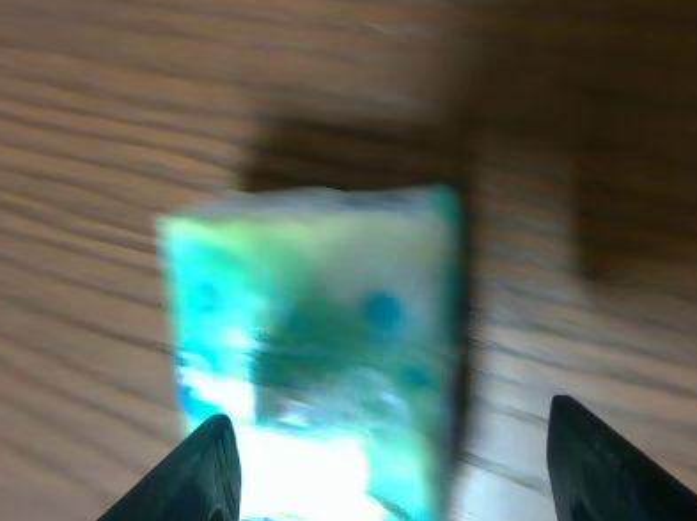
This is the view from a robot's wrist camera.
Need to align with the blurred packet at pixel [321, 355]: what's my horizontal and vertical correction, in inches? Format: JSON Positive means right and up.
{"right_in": -0.4, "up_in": 0.4}
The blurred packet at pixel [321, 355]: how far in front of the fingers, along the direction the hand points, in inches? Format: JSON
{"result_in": 0.5}
